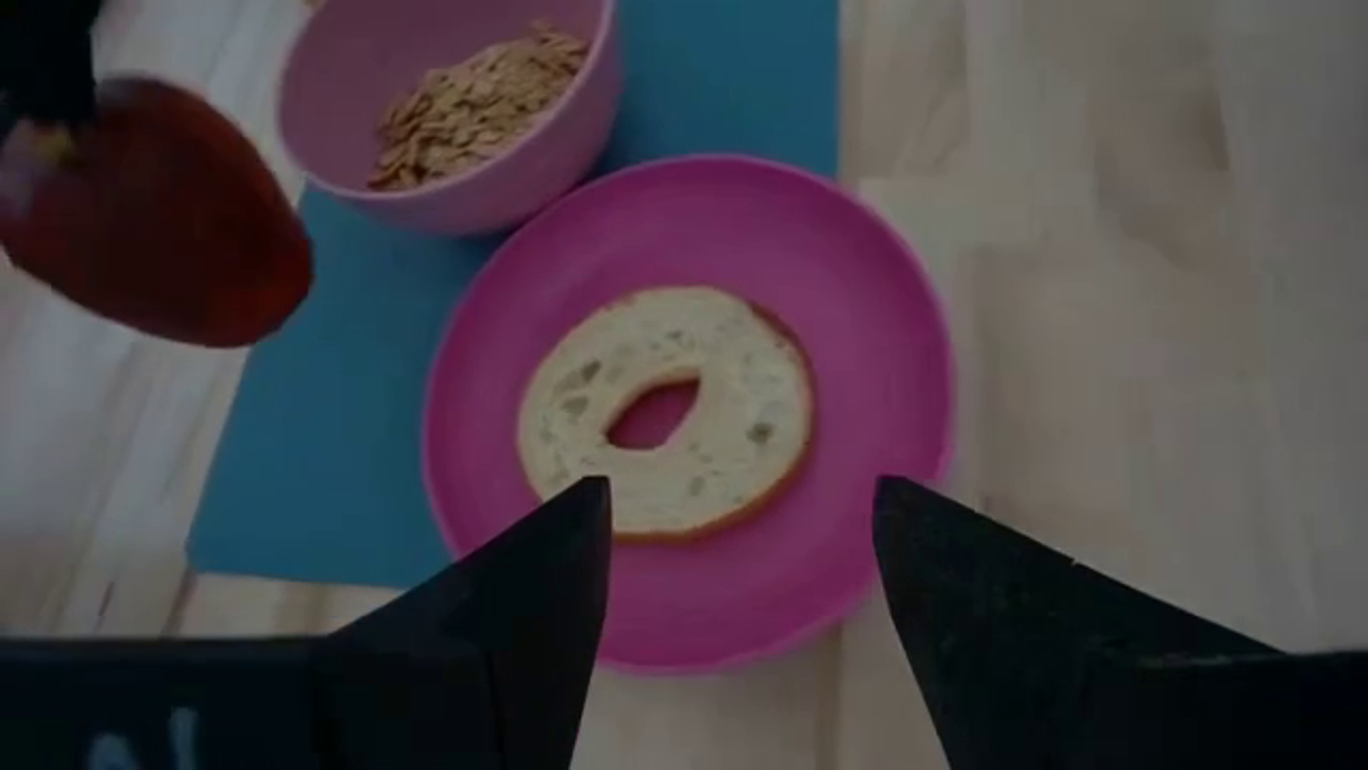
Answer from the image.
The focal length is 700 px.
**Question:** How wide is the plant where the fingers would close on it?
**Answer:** I'd need a view that shows the plant, and this one doesn't.

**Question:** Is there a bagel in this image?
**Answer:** Yes.

